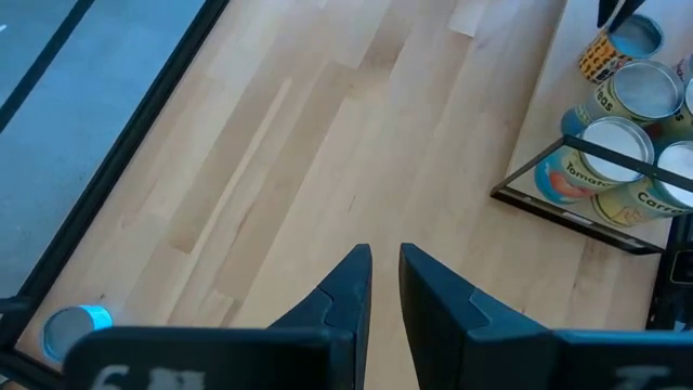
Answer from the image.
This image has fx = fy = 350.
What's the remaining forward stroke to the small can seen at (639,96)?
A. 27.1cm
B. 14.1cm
A
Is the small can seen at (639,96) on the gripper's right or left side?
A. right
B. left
A
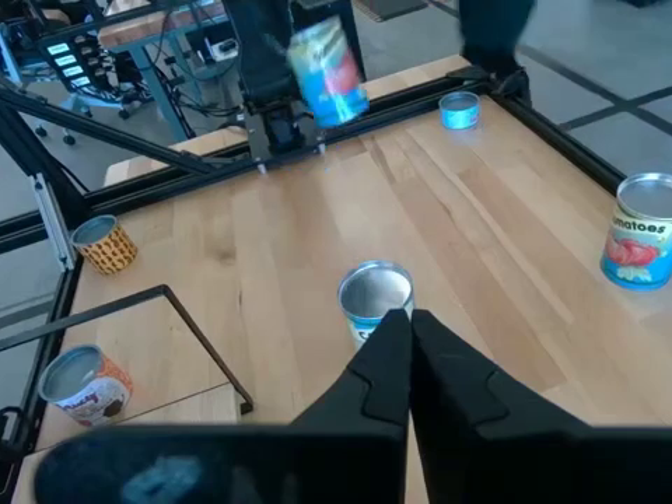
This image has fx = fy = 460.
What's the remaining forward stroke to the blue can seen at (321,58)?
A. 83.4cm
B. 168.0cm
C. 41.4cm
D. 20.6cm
C
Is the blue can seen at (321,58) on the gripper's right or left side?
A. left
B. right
A
